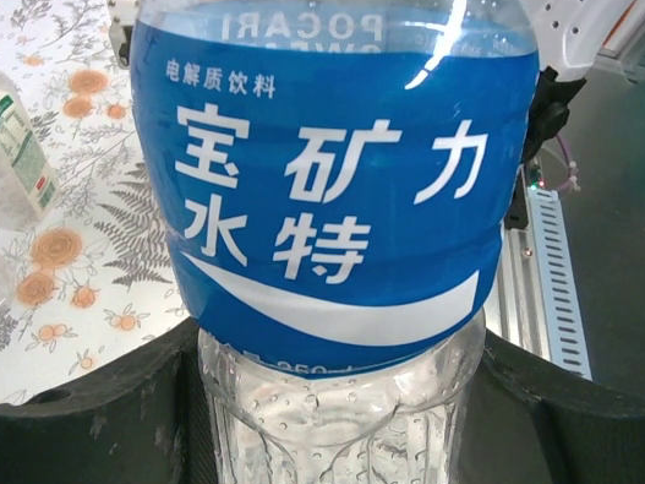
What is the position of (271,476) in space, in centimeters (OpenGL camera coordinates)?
(-1.1, -5.1, -10.3)

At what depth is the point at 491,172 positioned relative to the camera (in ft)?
0.215

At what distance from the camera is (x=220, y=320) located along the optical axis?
2.93 inches

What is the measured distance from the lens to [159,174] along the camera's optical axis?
0.229 feet

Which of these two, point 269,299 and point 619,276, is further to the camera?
point 619,276

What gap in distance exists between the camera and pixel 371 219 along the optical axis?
0.061m

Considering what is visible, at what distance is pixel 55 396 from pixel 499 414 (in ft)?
0.242

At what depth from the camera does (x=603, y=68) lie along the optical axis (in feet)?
2.448

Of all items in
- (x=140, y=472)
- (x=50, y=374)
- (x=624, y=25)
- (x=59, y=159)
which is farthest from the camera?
(x=624, y=25)

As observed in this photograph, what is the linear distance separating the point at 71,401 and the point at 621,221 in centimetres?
63.5

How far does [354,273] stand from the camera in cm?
6.4

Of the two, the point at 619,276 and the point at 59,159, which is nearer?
the point at 59,159

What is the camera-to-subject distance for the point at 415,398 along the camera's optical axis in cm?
9.2

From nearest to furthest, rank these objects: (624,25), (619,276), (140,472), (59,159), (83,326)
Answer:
1. (140,472)
2. (83,326)
3. (59,159)
4. (619,276)
5. (624,25)

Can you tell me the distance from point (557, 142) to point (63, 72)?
24.00 inches

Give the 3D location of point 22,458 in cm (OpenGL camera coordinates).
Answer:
(-3.2, -2.3, -5.2)

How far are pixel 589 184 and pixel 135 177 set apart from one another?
0.533 m

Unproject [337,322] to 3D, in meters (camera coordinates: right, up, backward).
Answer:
(0.002, -0.011, -0.067)

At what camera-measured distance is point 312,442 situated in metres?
0.094

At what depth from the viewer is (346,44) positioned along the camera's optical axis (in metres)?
0.054

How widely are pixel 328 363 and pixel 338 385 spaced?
15 millimetres

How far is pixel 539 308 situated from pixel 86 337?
0.419 meters

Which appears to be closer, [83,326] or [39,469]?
[39,469]
